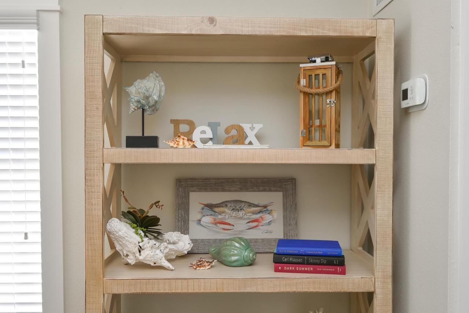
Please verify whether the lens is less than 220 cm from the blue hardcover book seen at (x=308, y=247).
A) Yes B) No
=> A
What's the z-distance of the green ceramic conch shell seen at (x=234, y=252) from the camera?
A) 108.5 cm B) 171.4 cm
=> B
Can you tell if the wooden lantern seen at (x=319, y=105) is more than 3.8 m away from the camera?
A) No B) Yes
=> A
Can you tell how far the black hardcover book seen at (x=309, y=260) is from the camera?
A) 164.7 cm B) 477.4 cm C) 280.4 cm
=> A
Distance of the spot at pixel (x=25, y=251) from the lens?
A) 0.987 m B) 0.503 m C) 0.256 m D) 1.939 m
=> D
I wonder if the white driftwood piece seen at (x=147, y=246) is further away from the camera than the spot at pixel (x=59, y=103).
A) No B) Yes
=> A
